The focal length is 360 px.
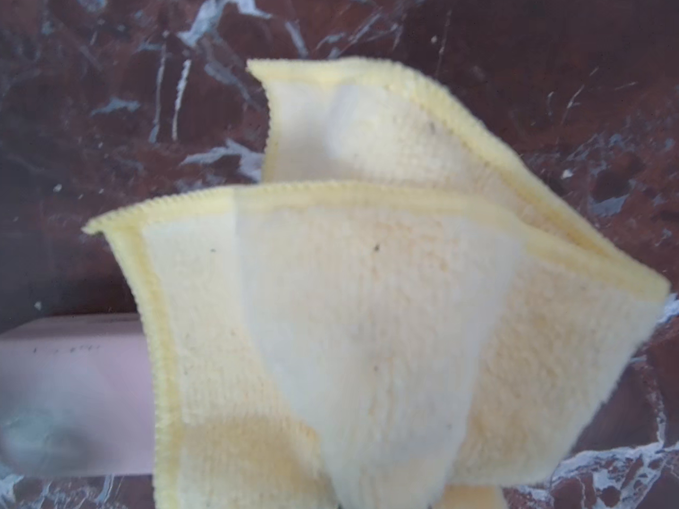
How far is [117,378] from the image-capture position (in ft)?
0.554

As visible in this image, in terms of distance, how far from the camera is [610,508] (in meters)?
0.191

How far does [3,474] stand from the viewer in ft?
0.747

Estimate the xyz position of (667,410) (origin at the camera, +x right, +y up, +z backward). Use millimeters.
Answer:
(182, -80, -175)

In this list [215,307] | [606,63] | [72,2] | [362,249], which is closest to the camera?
[362,249]

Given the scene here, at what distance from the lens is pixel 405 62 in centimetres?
15.6

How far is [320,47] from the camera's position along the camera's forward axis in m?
0.160

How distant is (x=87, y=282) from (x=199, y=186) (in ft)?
0.248

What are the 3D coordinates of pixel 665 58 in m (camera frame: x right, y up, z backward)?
(0.142, 0.080, -0.143)

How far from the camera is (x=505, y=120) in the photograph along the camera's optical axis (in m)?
0.156

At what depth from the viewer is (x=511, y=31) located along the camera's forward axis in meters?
0.149

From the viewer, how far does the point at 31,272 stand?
0.198 m

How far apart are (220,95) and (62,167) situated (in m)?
0.082

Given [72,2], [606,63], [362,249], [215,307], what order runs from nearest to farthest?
1. [362,249]
2. [215,307]
3. [606,63]
4. [72,2]

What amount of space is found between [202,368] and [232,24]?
0.449 feet

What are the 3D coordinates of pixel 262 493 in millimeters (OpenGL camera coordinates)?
(-17, -51, -83)

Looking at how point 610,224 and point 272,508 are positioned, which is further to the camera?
point 610,224

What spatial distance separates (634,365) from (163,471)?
0.216 meters

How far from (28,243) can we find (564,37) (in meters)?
0.264

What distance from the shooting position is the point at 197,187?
0.586 ft

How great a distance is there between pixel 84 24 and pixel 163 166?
0.060 m

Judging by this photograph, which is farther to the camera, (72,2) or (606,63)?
(72,2)

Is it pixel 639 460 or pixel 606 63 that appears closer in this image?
pixel 606 63
